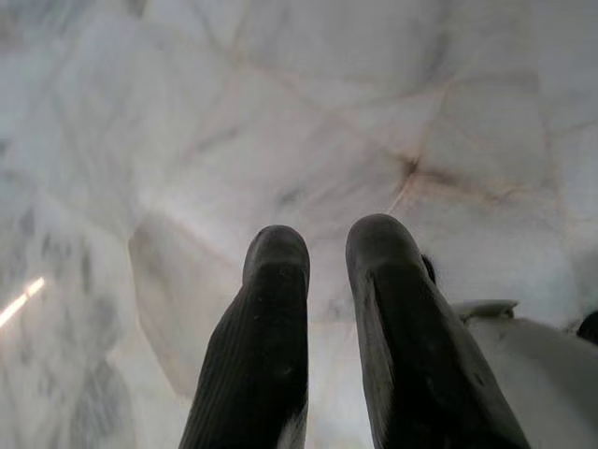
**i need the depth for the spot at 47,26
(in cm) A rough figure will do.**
84

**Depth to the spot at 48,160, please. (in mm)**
796

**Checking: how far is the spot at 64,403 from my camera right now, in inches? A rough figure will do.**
29

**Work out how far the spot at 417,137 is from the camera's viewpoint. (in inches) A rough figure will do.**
25

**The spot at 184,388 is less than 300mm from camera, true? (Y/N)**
N.

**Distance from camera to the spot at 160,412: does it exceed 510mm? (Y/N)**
Y.

